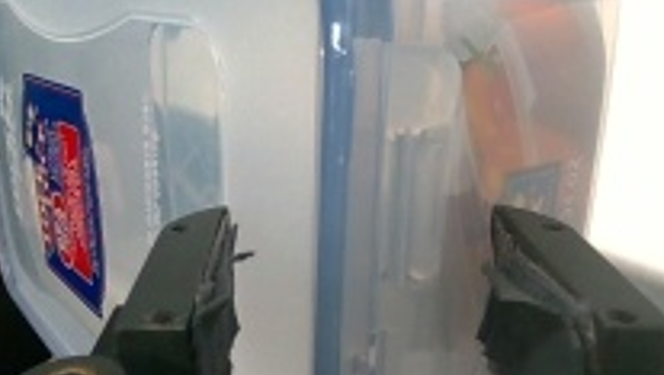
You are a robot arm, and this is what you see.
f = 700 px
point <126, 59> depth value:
0.159 meters
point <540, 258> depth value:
0.085 meters
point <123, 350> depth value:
0.067 meters
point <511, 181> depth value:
0.107 meters
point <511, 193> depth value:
0.108 meters
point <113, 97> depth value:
0.168 meters
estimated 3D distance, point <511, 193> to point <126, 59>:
0.095 meters
